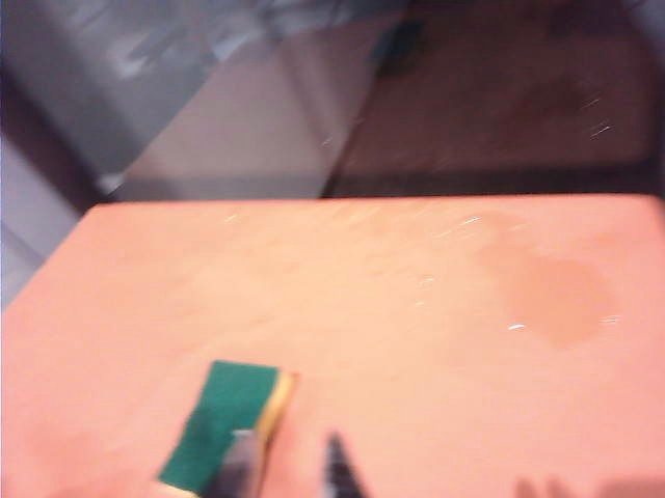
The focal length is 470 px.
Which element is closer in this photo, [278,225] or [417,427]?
[417,427]

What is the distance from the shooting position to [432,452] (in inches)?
13.09

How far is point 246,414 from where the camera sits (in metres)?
0.367

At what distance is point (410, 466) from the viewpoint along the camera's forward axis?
33.1 centimetres

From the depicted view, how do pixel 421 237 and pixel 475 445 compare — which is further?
pixel 421 237

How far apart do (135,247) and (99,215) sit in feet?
0.426

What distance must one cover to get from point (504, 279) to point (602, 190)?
146 mm

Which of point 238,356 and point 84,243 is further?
point 84,243

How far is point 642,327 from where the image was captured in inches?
13.80

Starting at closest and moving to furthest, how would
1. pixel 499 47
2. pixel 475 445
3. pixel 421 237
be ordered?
pixel 475 445
pixel 421 237
pixel 499 47

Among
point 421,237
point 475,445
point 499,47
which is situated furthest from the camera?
point 499,47

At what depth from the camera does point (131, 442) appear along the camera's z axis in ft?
1.348

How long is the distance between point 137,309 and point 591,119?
54.9 cm

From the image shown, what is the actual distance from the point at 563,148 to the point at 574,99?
9.5 centimetres

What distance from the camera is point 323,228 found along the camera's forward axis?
532 millimetres

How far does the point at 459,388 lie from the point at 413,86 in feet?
1.573

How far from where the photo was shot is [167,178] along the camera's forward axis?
0.717 m

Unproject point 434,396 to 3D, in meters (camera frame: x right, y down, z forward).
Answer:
(0.073, 0.114, 0.361)

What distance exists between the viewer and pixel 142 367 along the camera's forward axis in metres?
0.466

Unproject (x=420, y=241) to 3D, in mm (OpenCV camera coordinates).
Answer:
(83, -6, 476)

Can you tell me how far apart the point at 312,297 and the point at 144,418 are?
185mm

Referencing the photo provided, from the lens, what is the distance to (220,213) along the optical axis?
1.999 ft

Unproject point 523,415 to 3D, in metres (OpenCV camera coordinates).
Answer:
(0.129, 0.118, 0.332)
